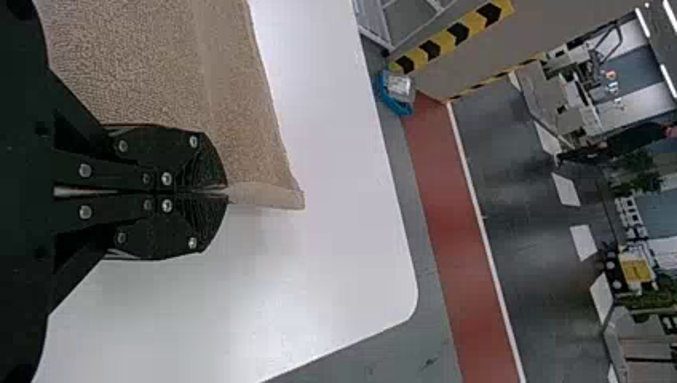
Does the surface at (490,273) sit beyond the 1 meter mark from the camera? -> yep
